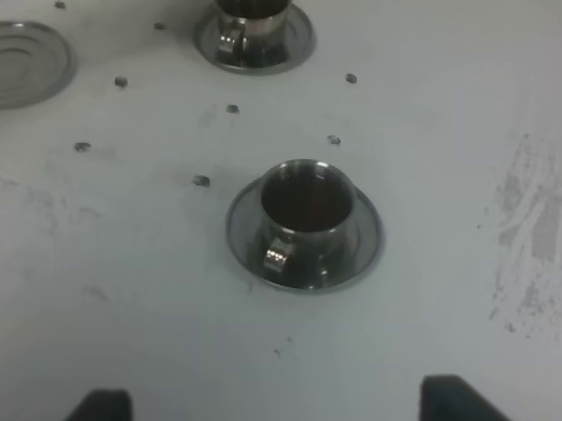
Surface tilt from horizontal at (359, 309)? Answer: 0 deg
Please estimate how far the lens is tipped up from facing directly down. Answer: 42 deg
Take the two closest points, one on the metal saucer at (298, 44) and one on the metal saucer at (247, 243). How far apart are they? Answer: 0.124 m
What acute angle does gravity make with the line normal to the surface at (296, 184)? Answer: 14 deg
